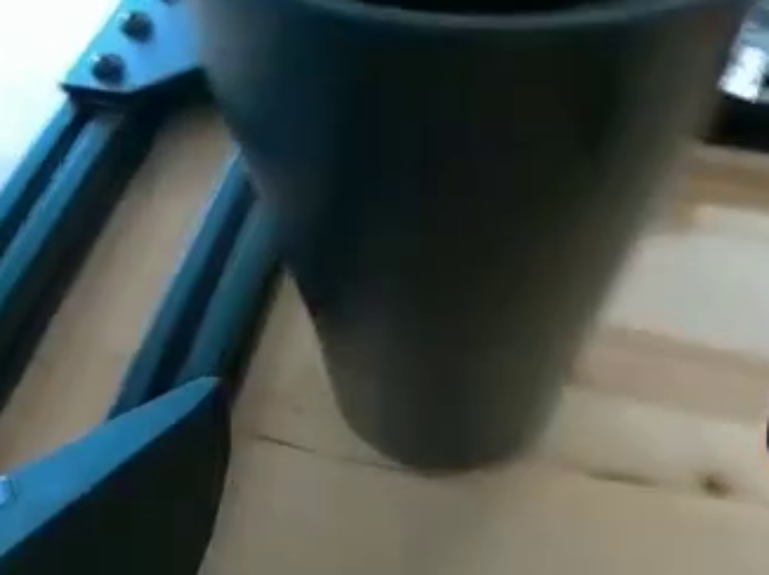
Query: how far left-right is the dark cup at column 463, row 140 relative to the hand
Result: 0.8 centimeters left
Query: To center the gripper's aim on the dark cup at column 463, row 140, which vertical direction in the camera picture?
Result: Up
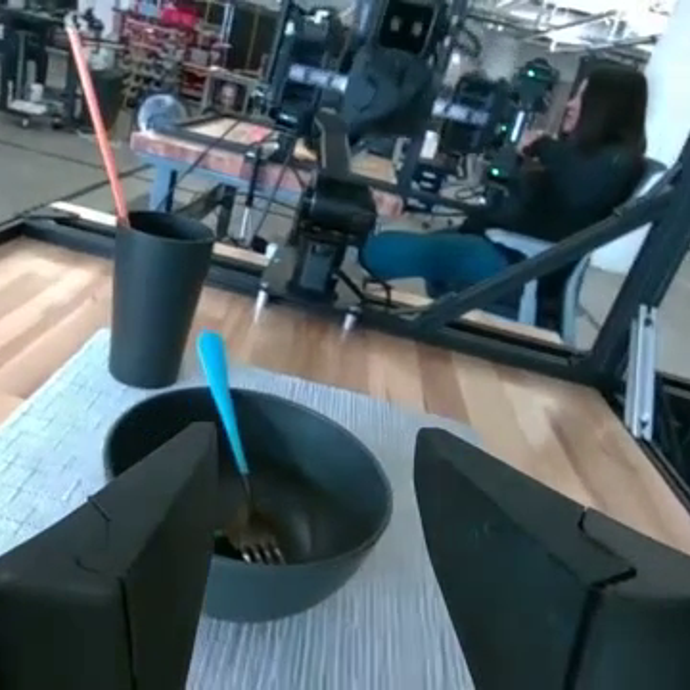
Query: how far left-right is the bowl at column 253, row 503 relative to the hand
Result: 2.3 centimeters left
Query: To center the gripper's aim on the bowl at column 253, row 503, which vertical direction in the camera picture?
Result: Down
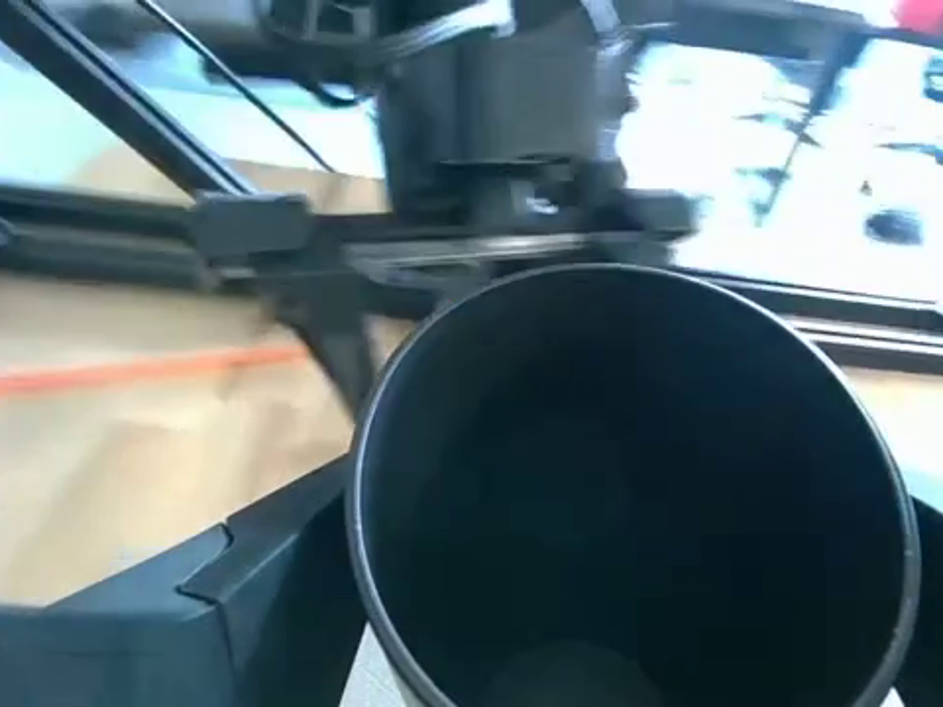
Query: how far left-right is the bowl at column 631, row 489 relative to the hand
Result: 0.5 centimeters right
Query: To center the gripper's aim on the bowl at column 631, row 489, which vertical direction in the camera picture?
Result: Down
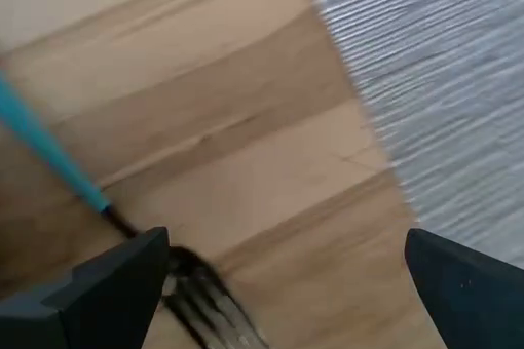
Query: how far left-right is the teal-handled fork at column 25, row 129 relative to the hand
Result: 9.9 centimeters left
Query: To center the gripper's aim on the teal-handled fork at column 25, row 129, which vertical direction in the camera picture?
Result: Up
